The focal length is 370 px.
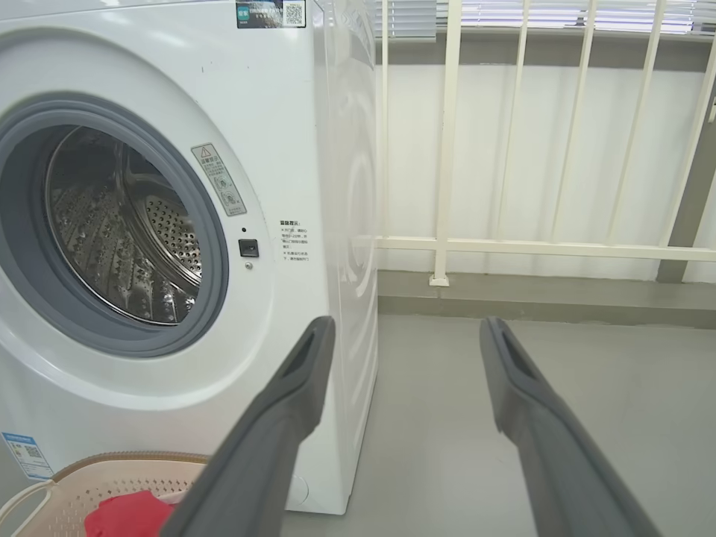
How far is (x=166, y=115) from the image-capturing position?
395mm

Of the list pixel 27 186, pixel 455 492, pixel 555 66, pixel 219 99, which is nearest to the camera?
pixel 219 99

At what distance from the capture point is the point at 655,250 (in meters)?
1.062

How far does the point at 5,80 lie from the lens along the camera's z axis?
1.345 ft

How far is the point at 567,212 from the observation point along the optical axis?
115.1cm

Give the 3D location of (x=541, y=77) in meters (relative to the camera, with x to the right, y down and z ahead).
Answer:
(0.540, -0.565, 1.021)

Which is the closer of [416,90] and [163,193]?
[163,193]

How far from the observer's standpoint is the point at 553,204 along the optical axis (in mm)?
1136

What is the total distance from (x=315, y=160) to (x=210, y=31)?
0.487 ft

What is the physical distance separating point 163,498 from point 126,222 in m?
0.503

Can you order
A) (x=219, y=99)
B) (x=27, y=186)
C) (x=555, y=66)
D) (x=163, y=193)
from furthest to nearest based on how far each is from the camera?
(x=555, y=66) → (x=163, y=193) → (x=27, y=186) → (x=219, y=99)

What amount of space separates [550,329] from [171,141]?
104.6 centimetres

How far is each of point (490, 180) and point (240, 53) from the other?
3.156 feet

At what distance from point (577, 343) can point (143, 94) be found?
1.080 m

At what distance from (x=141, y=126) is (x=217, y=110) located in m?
0.099

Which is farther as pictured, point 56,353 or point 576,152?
point 576,152

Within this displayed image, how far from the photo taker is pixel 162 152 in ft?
1.345

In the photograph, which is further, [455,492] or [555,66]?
[555,66]

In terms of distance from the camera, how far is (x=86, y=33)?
14.48 inches

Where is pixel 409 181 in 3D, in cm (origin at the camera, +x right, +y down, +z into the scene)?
(16.6, -27.8, 116.2)

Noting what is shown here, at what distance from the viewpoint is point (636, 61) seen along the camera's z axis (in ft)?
3.174

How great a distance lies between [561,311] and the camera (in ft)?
3.541

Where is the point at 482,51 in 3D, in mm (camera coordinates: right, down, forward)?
(359, -631, 1024)
